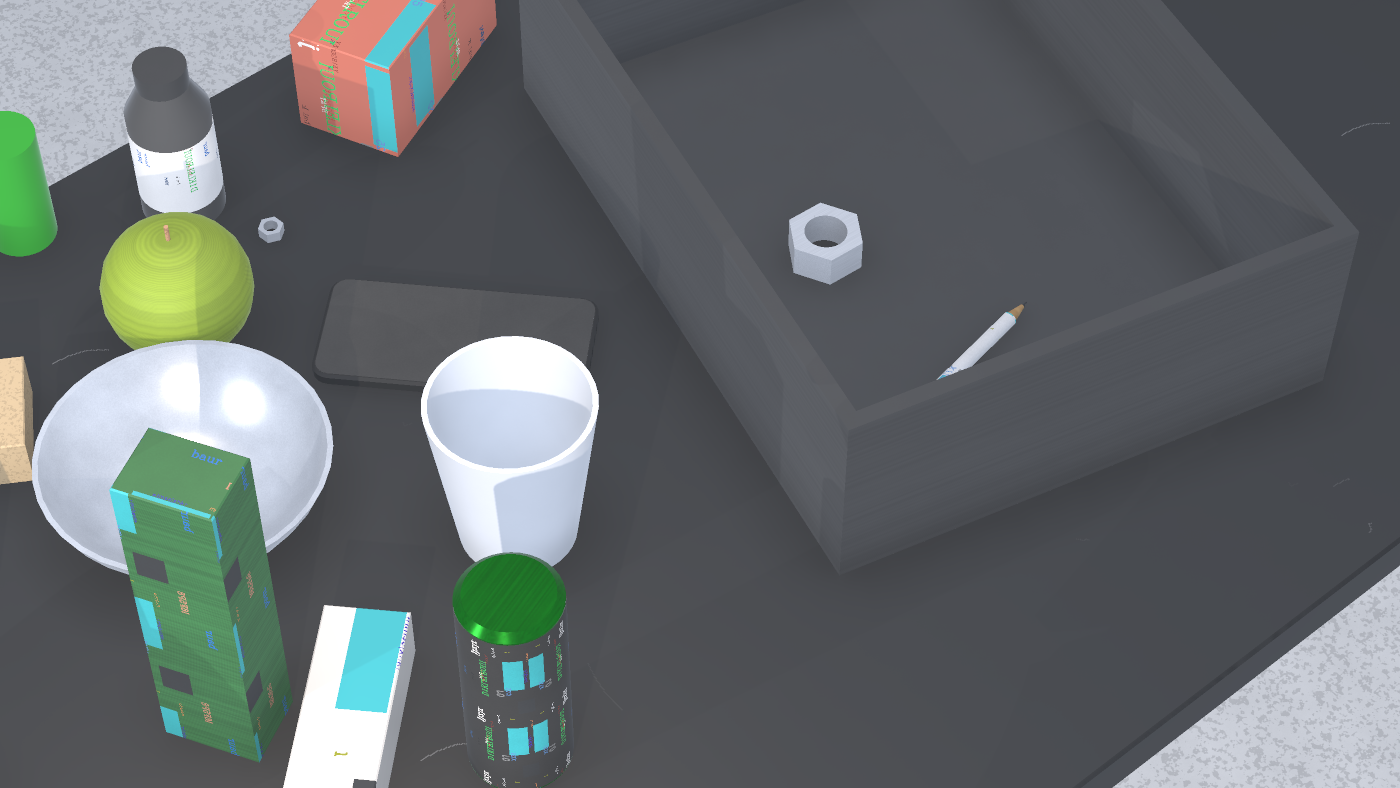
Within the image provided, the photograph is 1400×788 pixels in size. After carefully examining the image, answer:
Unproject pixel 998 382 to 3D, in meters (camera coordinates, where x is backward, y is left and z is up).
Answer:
(-1.545, -0.149, 0.006)

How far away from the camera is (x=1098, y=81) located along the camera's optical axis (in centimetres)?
179.7

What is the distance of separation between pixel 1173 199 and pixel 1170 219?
0.47 inches

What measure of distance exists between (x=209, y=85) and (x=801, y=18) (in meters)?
1.318

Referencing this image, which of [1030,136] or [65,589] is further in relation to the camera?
[1030,136]

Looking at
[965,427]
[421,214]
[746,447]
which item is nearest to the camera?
[965,427]

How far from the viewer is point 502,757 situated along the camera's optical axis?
1495 millimetres

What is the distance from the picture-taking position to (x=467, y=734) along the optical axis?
59.34 inches

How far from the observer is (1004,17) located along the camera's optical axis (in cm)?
187.1

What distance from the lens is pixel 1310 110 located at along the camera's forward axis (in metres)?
1.825

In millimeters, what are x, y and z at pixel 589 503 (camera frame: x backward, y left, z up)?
(-1637, 59, -58)

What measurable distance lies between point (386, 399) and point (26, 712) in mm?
264

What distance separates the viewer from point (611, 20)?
1814mm

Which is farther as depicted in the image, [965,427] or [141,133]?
[141,133]

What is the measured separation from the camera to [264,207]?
177.3cm

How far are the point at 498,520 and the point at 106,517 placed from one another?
0.219m

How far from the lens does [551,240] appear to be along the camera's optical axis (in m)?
1.757
